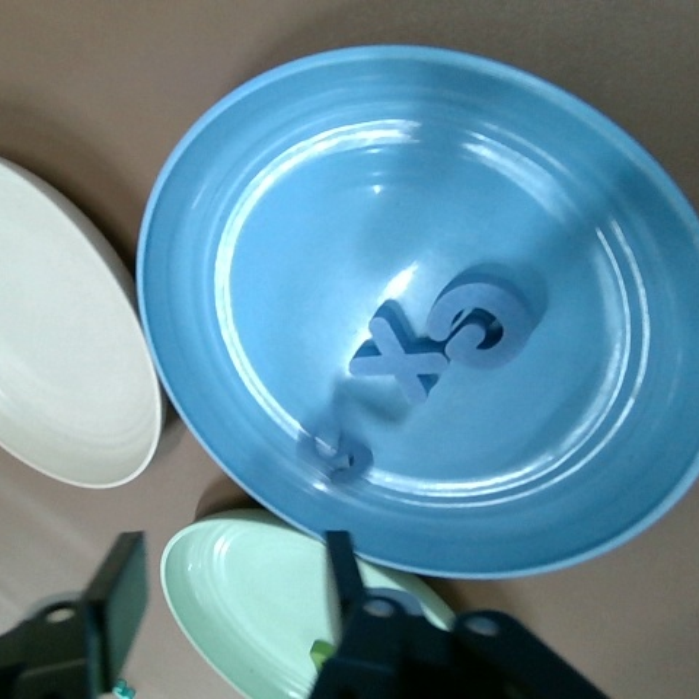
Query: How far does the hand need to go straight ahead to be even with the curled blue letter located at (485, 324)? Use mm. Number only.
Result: 24
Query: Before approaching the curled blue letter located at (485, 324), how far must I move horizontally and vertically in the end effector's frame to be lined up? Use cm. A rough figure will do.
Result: right by 8, up by 7
